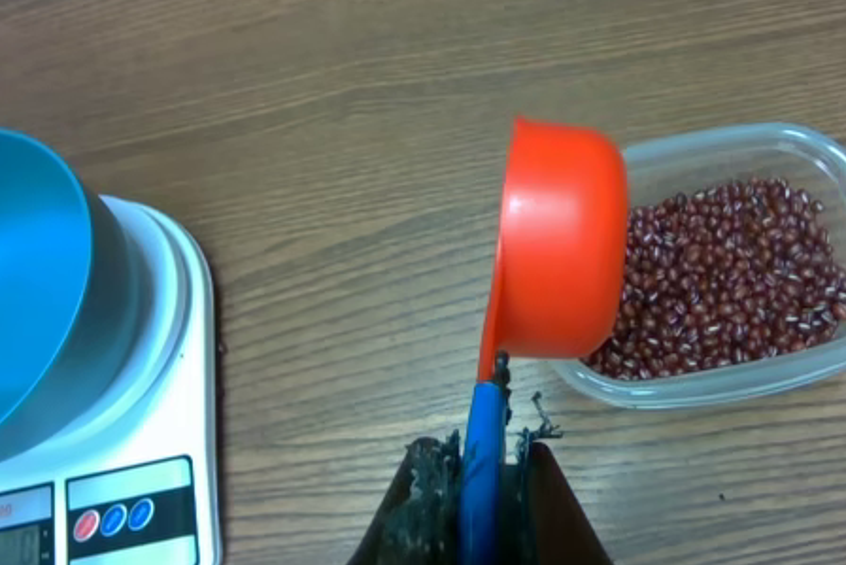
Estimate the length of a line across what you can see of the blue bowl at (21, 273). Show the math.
Physical size: about 14.6 cm
Edges: (22, 136), (22, 450)
Size in the image = 450 - 136 = 314 px
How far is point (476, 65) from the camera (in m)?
0.408
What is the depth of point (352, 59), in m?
0.421
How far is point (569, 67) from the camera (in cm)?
40.0
